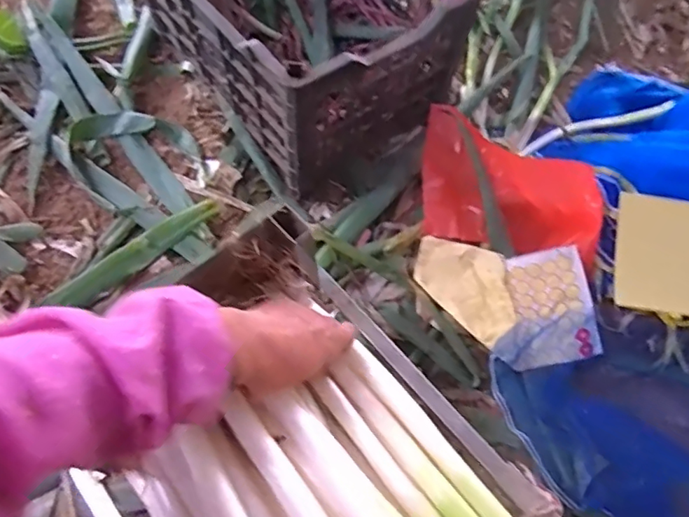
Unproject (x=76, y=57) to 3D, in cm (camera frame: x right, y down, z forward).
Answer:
(-46.9, -35.3, 92.4)

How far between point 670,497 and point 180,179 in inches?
32.90

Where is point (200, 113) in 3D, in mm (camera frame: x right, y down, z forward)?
(-249, -250, 911)

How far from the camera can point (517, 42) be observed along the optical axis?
1.005 m

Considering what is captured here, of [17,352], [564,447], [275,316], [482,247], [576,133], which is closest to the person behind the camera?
[17,352]

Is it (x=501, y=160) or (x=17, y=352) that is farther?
(x=501, y=160)

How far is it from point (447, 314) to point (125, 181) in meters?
0.558

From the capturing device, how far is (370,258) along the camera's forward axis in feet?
2.573

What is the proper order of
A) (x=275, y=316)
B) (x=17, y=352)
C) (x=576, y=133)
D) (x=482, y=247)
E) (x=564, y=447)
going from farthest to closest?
(x=576, y=133) → (x=482, y=247) → (x=564, y=447) → (x=275, y=316) → (x=17, y=352)

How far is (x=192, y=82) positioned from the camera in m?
0.938

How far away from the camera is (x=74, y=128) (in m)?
0.851

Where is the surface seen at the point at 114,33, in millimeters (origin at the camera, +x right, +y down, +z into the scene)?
(-419, -411, 961)

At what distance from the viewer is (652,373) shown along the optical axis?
75.7 centimetres

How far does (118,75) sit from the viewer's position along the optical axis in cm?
91.7

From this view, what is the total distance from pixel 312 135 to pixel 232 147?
0.474ft

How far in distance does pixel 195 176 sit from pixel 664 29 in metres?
0.953

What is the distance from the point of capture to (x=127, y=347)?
316mm

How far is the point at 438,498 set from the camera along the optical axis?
45.7 centimetres

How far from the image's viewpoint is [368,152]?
846 millimetres

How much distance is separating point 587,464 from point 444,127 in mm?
521

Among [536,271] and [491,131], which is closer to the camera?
[536,271]

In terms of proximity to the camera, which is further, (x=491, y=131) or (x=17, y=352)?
(x=491, y=131)

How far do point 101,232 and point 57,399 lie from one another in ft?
1.942
